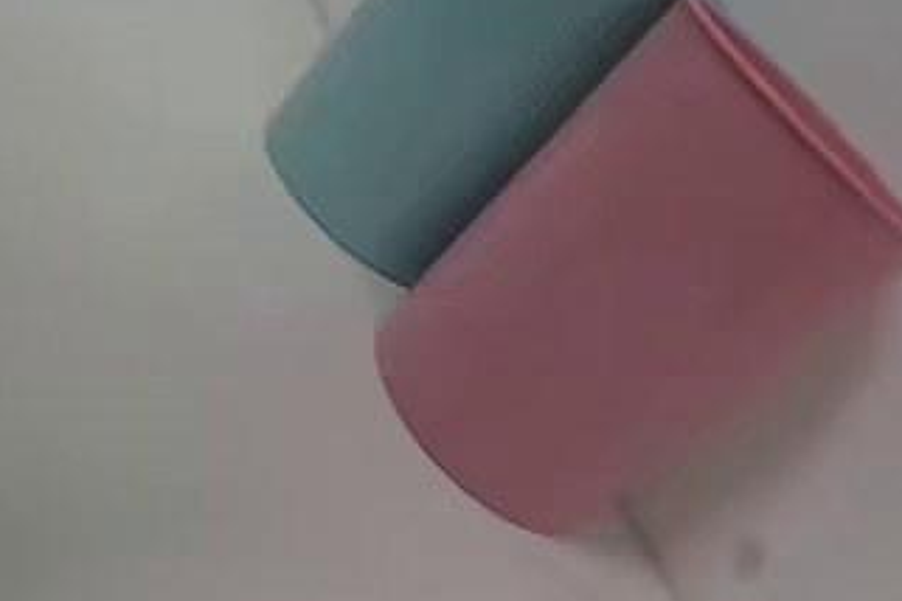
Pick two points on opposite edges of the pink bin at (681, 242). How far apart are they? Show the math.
Real size ~ 15.0 cm
Opposite edges: (517, 174), (745, 402)
Apparent size = sqrt((745 - 517)**2 + (402 - 174)**2) = 322 px
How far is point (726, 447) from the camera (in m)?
0.600
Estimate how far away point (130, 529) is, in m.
0.358
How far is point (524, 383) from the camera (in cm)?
49.8
